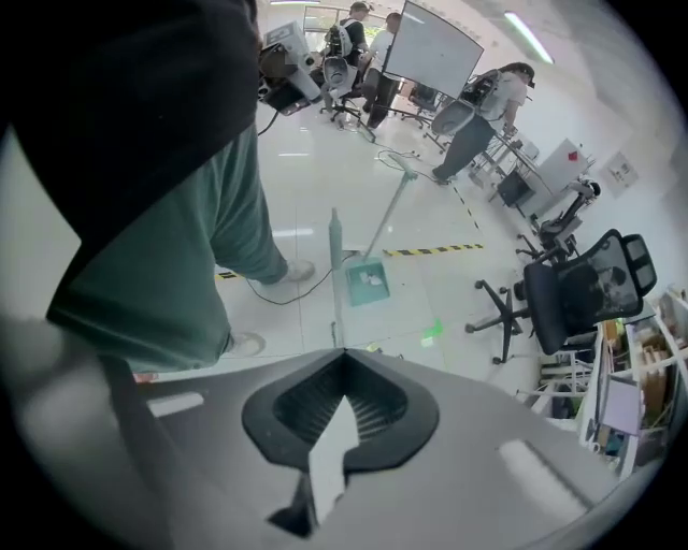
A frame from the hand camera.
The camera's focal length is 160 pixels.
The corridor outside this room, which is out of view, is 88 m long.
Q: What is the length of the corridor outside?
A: 88 m
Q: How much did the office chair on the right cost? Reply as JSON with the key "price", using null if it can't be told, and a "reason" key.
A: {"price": null, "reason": "The photo doesn't show what the chair cost."}
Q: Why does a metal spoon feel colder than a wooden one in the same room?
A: Metal conducts heat away from your hand faster than wood does.
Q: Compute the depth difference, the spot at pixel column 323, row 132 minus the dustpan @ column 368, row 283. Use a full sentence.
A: From the camera, the spot at pixel column 323, row 132 is more distant than the dustpan @ column 368, row 283 by 68.7 cm.
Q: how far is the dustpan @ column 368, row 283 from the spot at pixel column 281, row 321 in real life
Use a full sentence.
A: The straight-line distance between the spot at pixel column 281, row 321 and the dustpan @ column 368, row 283 is 54.1 cm.
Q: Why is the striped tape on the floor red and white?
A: The striped tape on the floor is actually yellow and black.
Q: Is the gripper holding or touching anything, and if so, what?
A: A pale, flat, pointed piece, it seems
